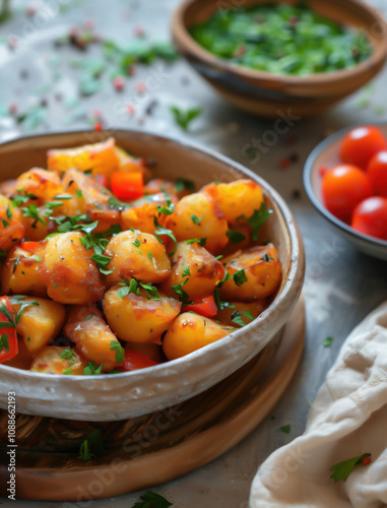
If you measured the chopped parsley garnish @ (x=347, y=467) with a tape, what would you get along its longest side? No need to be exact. about 0.02 m
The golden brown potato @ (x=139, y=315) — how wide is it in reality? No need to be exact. about 0.03 m
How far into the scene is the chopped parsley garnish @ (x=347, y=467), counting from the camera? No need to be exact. about 0.44 m
